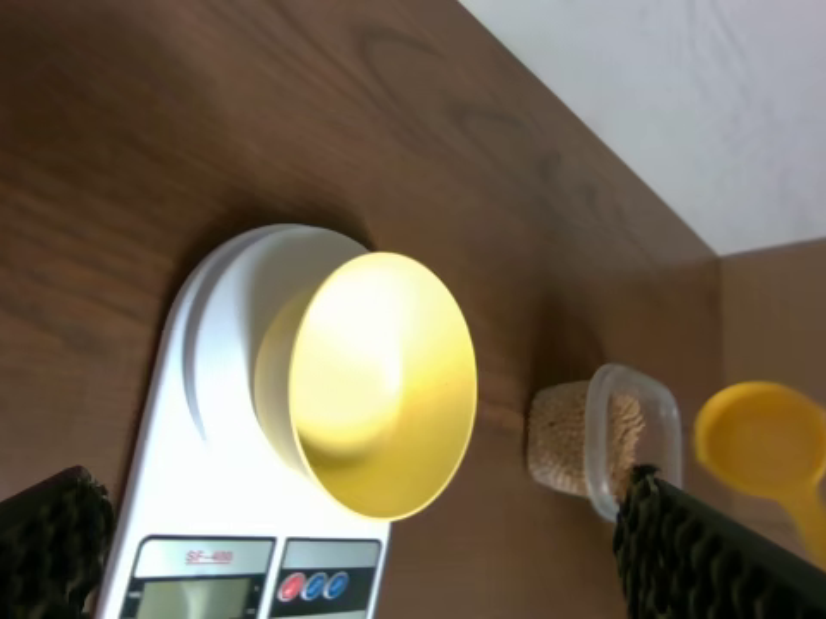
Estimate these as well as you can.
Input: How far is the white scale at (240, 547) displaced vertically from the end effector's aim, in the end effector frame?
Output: 141mm down
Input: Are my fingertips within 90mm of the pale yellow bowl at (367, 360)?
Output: no
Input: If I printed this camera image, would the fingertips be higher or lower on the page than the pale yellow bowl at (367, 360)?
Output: lower
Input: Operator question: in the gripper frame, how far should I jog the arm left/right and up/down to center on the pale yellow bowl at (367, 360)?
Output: 1mm left and 82mm down
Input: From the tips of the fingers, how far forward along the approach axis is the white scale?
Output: approx. 113mm
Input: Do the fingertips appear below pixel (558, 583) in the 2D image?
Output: no
